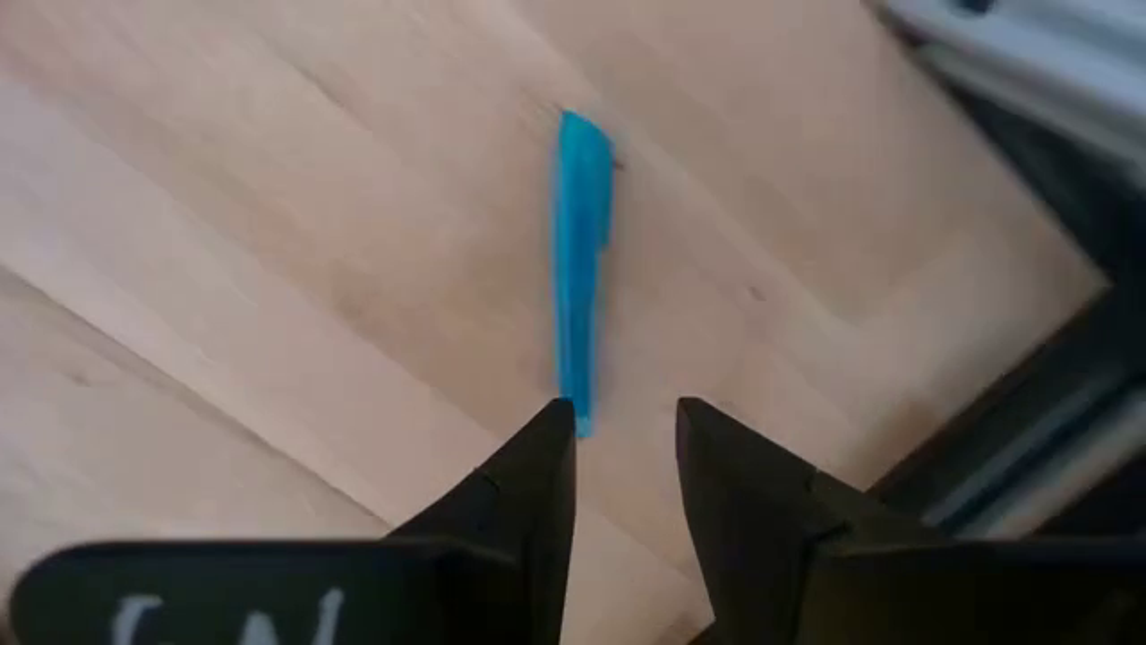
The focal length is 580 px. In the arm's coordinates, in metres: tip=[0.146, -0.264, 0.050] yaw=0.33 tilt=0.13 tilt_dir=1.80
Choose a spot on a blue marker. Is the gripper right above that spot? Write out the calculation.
Blue marker: at (582, 251)
Going straight down, the gripper lands at: (611, 349)
Error right in the picture: about -0.008 m
Error up in the picture: about 0.028 m
Picture right, in the arm's axes = (cos(yaw), sin(yaw)) = (cos(0.33), sin(0.33)) = (0.946, 0.324)
Picture up, in the arm's axes = (-sin(yaw), cos(yaw)) = (-0.324, 0.946)
Move = error right * picture right + error up * picture up = -0.008 * (0.946, 0.324) + 0.028 * (-0.324, 0.946) = (-0.017, 0.024) m
New position = tip + move = (0.146, -0.264) + (-0.017, 0.024) = (0.129, -0.240) m
Distance to move = sqrt((-0.017)^2 + 0.024^2) = 0.029 m
Lined up (within 0.02 m)? 0.029 >= 0.02, so no
